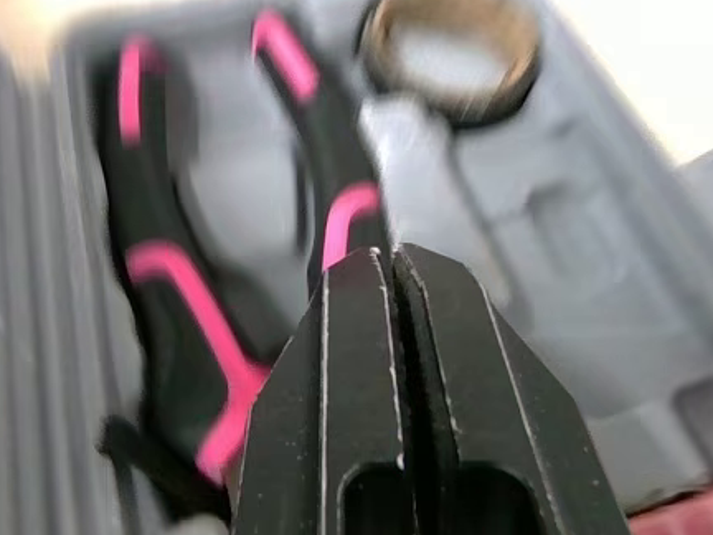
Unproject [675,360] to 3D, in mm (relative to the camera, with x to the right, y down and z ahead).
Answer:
(55, 16, 114)

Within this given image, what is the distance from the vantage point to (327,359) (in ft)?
0.21

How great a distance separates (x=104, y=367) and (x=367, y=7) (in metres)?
0.10

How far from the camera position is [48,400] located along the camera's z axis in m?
0.10

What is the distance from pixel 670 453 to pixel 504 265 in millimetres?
41

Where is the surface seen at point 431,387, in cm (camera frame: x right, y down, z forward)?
(0.7, 1.2, 6.4)

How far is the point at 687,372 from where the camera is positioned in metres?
0.11

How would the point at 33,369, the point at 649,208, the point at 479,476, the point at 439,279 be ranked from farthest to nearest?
1. the point at 649,208
2. the point at 33,369
3. the point at 439,279
4. the point at 479,476

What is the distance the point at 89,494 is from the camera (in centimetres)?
9.5

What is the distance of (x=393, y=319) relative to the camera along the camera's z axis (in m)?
0.07

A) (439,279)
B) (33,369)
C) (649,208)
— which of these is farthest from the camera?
(649,208)

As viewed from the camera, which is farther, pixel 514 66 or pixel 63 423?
pixel 514 66

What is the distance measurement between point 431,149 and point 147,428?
2.85 inches

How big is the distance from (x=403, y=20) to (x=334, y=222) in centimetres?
5.8

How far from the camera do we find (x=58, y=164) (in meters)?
0.12

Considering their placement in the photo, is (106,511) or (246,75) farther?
(246,75)

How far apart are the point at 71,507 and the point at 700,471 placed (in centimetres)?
9.7

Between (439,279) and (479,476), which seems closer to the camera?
(479,476)

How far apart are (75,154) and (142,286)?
0.108 feet

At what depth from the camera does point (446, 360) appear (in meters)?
0.07

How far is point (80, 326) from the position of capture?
10.7cm

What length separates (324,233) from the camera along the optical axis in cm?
11.5

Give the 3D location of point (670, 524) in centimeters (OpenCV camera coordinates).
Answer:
(4.7, 3.9, 10.1)
